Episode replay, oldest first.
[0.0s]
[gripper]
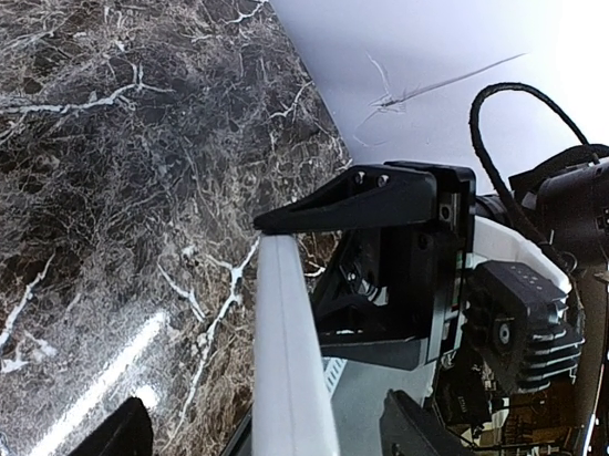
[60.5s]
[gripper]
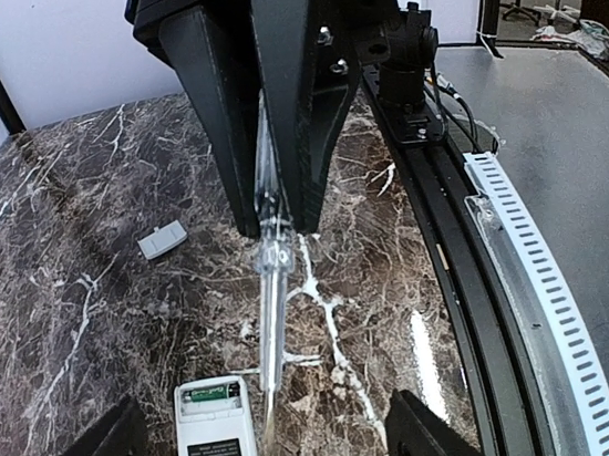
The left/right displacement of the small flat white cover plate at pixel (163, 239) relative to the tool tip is 4.1 inches to the left.
